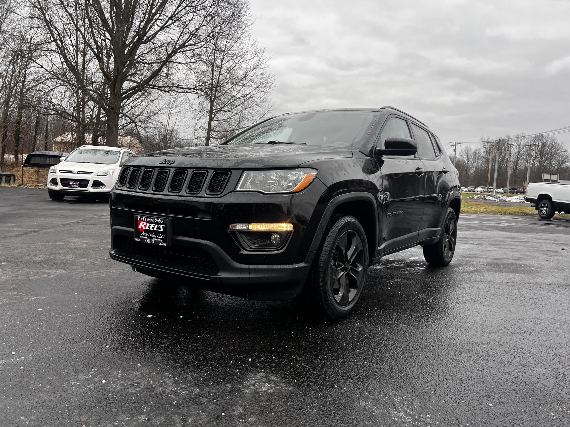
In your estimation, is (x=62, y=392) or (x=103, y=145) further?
(x=103, y=145)

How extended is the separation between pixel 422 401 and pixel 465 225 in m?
11.1

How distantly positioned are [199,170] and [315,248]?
991 mm

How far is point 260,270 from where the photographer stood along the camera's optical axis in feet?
9.55

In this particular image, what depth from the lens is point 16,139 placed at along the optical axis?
39906mm

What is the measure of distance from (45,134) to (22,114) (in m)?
24.3

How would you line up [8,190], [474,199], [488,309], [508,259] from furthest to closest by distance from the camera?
1. [474,199]
2. [8,190]
3. [508,259]
4. [488,309]

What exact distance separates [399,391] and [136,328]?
73.4 inches

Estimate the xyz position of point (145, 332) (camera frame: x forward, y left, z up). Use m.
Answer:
(3.07, 0.99, -0.84)

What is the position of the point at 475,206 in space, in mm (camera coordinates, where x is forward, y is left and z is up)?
(24156, -10587, 403)

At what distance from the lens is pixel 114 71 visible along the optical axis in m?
22.6

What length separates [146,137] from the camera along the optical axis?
80.8 ft

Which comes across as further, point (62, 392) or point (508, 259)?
point (508, 259)

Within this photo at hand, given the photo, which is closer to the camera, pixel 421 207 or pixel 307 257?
pixel 307 257

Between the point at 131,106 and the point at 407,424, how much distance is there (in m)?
24.3

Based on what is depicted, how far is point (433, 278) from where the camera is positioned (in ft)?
17.0

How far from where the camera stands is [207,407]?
6.98 feet

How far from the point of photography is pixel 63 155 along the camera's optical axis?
56.2 ft

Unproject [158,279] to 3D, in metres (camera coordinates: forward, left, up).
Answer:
(4.46, 1.30, -0.68)

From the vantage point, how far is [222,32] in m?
24.1

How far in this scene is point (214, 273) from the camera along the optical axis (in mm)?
2943

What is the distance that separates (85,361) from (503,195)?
58811 mm

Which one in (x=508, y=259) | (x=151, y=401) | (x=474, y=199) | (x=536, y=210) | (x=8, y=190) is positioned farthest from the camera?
(x=474, y=199)
